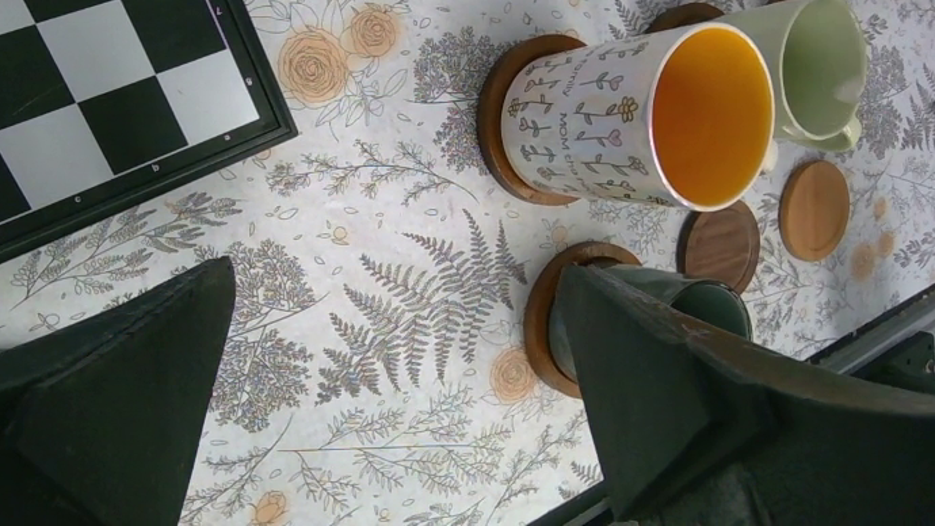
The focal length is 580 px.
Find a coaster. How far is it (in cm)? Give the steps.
Location: (816, 194)
Endpoints: (814, 163), (814, 260)
Size in pixels = 260 - 163 = 97 px
Physical size ≈ 8.7 cm
Depth = focal length × physical size / size in pixels = 580 × 8.7 / 97 = 52.0 cm
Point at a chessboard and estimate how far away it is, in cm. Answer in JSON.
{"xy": [50, 72], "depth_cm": 24.7}
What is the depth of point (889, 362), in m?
0.57
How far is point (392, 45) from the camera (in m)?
0.33
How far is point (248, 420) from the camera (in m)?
0.32
